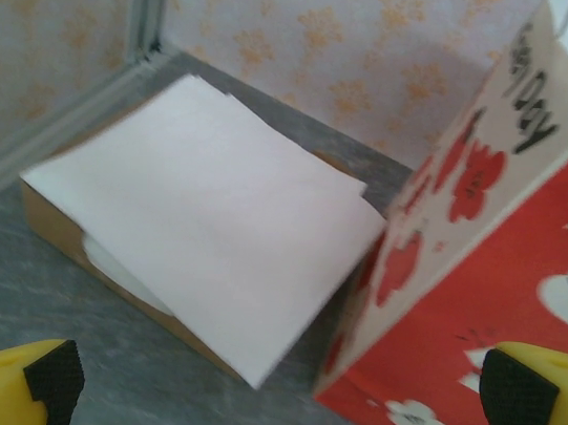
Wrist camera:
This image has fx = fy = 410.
Distance of the shallow brown cardboard tray at (51, 222) from the lens? (Unit: cm) Just the number.
Answer:
29.1
Distance of pixel (370, 403) from the lens? (Unit: cm) Just the number.
Answer:
28.0
Distance of pixel (194, 108) from the lens? (Unit: cm) Just the number.
Answer:
38.3
Distance of pixel (200, 380) from the lens? (Unit: cm) Just the number.
Answer:
29.1
Distance of pixel (522, 107) from the lens? (Unit: cm) Just the number.
Answer:
17.9
Distance of pixel (205, 176) from the lens? (Unit: cm) Just the number.
Answer:
33.6
Going by depth from the camera, is pixel (110, 384) the nearer one relative to pixel (118, 91)?
Answer:
yes
Between the shallow brown cardboard tray at (51, 222) and pixel (522, 107), what's the distance? (Unit: cm) Just the number.
Answer:
29.7
